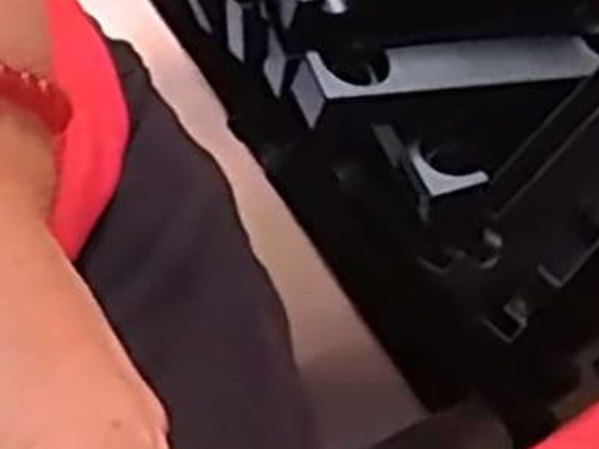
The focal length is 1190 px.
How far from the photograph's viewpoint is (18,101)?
27.4cm

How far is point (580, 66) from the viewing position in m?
0.623

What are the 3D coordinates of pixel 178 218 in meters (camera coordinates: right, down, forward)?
(-0.041, -0.002, 0.402)

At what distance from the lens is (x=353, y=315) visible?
2.175 ft

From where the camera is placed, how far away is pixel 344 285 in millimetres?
661

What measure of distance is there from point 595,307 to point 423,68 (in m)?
0.157

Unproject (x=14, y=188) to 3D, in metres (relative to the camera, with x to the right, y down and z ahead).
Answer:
(-0.066, -0.008, 0.273)

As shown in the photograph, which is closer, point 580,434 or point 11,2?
point 11,2

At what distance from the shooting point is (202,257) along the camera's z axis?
40.0 cm

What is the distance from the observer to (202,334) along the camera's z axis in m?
0.394

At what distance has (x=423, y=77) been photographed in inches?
22.76

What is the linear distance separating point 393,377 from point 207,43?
0.686 ft

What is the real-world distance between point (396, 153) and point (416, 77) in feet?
0.129

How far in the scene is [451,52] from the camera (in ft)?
1.958

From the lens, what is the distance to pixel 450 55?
593mm

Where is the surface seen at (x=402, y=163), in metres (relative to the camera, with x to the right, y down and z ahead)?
(0.050, -0.030, 0.589)

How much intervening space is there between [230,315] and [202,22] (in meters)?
0.280

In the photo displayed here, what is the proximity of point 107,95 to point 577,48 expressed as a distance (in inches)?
12.30

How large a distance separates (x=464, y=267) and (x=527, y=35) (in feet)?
0.436
